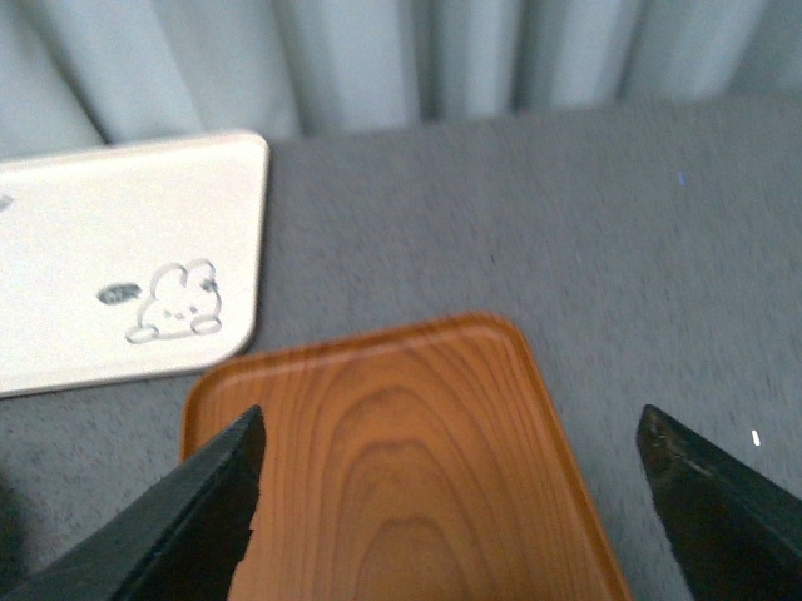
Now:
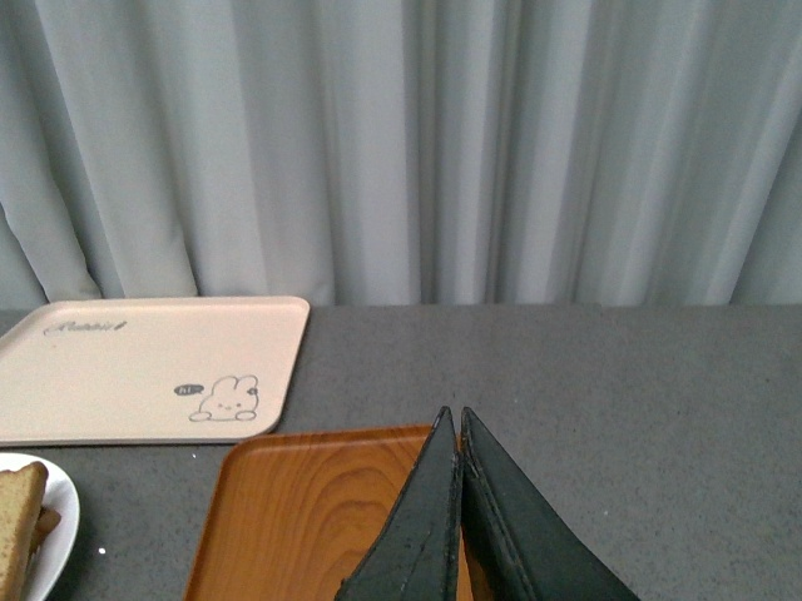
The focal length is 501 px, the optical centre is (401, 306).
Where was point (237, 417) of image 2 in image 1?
[195, 329]
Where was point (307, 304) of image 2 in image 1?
[263, 141]
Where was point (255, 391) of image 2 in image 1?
[212, 285]
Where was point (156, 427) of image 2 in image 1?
[82, 358]
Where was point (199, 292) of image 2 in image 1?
[104, 138]
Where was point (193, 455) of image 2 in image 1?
[143, 394]
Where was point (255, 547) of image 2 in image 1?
[254, 533]
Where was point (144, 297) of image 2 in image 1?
[28, 156]
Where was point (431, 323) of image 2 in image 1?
[441, 150]
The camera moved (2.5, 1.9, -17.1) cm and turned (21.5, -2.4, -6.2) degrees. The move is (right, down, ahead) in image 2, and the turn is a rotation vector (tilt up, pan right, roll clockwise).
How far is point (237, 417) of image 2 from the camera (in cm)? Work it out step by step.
In image 1: (195, 329)
Lens distortion: small
Corrected for the turn = (195, 329) rotated by (-21.5, 2.4, 6.2) degrees = (191, 504)
Shift in y = 504 - 417 = 87 px
Pixels from centre = 504 - 306 = 198 px
Depth = (focal length * move down - pixels from centre * move ahead) / shift = (501 * 1.9 - 198 * (-17.1)) / 87 = (951.9 - (-3385.8)) / 87 = 4337.7 / 87 = 49.9 cm
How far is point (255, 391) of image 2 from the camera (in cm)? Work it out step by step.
In image 1: (212, 285)
Lens distortion: small
Corrected for the turn = (212, 285) rotated by (-21.5, 2.4, 6.2) degrees = (220, 457)
Shift in y = 457 - 391 = 66 px
Pixels from centre = 457 - 306 = 151 px
Depth = (focal length * move down - pixels from centre * move ahead) / shift = (501 * 1.9 - 151 * (-17.1)) / 66 = (951.9 - (-2582.1)) / 66 = 3534 / 66 = 53.5 cm
